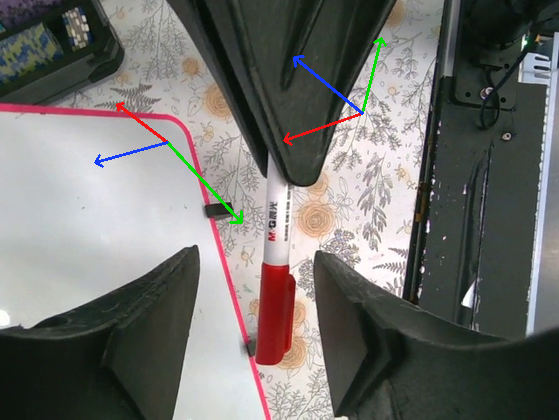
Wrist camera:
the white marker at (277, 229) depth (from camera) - 140 mm
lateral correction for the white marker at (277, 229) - 9 mm to the right
